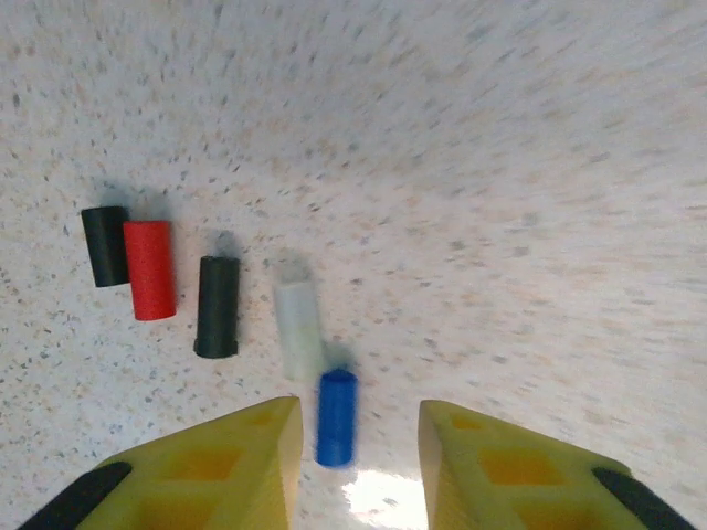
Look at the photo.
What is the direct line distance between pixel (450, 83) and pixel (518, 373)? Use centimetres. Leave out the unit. 10.7
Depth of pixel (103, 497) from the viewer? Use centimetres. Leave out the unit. 5.6
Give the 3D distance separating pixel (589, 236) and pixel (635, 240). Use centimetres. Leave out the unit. 1.5
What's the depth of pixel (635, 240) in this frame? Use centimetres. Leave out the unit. 14.6
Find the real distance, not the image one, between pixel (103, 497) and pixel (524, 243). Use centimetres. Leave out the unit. 13.9
